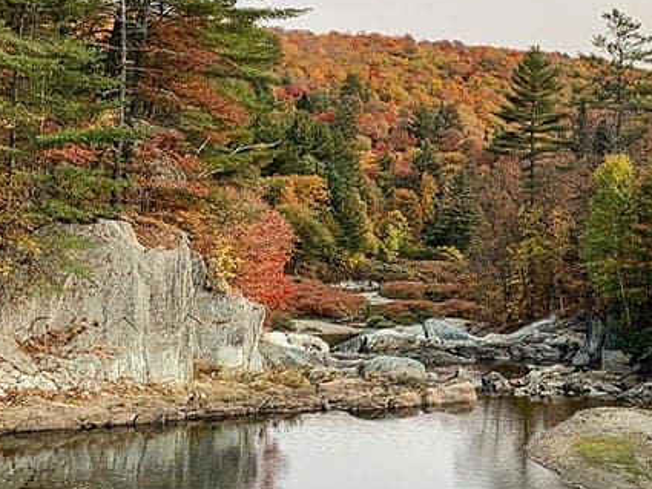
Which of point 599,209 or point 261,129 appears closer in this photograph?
point 599,209

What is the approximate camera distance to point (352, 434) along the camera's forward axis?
29.1 meters

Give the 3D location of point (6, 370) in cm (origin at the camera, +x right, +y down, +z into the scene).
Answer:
(-882, 352, 2913)

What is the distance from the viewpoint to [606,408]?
30.3m

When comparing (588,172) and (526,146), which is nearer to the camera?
(588,172)

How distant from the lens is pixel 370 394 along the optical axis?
113ft

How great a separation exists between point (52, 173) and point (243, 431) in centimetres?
925

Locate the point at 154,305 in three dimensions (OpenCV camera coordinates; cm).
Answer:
(-540, 196, 3260)

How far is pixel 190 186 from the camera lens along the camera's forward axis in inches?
1314

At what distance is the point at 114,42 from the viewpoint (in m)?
33.9

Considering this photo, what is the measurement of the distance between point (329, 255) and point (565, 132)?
20.7 meters

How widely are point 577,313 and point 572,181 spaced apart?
793 cm

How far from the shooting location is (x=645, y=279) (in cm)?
4134

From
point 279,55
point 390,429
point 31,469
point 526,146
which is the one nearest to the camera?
point 31,469

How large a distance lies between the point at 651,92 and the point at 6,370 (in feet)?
162

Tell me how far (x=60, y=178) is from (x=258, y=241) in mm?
11926

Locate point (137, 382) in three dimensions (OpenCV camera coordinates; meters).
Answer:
(-5.72, 4.26, 31.54)

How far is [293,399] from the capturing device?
3318cm

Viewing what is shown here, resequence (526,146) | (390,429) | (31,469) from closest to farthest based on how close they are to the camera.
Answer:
1. (31,469)
2. (390,429)
3. (526,146)

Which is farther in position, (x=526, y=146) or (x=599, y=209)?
(x=526, y=146)

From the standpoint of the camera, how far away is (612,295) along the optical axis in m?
41.9

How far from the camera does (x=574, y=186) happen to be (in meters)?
53.3

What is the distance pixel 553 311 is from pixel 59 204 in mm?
31269
